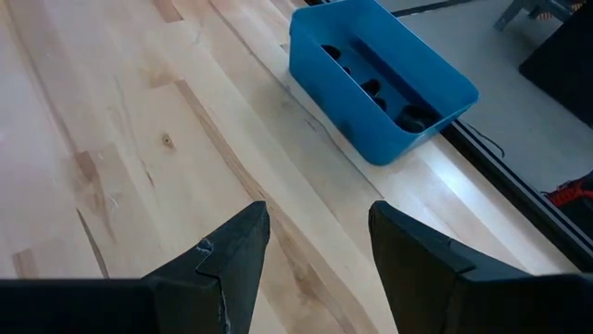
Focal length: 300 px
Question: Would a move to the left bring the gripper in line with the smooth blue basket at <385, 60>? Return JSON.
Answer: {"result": false}

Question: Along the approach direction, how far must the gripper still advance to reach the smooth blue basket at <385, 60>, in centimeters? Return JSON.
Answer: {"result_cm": 30.8}

